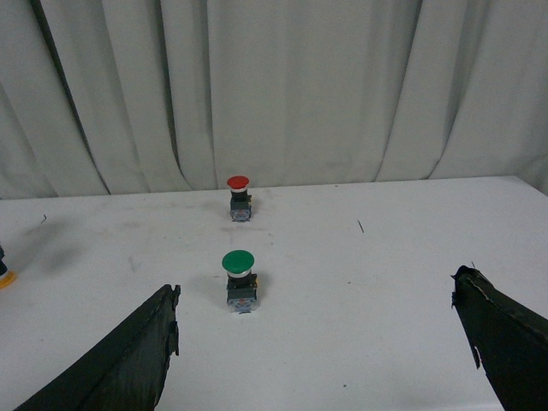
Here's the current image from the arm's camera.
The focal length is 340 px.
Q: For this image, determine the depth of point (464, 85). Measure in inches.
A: 24.3 inches.
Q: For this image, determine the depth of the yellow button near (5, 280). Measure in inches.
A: 19.4 inches.
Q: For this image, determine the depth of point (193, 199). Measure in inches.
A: 27.0 inches.
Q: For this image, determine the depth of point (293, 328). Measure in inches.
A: 16.2 inches.
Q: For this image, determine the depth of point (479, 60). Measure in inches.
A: 23.1 inches.
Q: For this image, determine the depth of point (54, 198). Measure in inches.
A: 28.0 inches.
